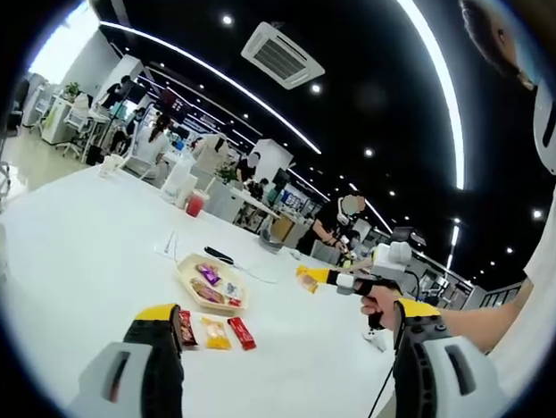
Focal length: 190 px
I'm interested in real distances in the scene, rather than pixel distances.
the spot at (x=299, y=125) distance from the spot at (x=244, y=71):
1.9 m
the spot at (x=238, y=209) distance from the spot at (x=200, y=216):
2.1 m
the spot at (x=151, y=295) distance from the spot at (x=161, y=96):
2.8 m
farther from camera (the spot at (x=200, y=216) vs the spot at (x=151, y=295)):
The spot at (x=200, y=216)
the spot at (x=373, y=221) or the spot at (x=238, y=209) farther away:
The spot at (x=373, y=221)
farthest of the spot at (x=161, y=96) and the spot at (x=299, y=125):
The spot at (x=299, y=125)
